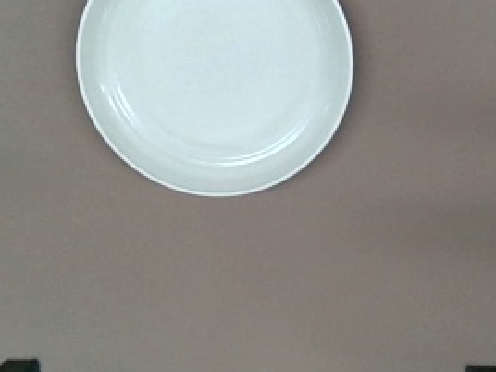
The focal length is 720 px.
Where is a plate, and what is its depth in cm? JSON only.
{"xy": [213, 43], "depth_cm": 53.1}
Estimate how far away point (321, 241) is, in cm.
57.8
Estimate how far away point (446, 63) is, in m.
0.538
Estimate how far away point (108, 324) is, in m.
0.600
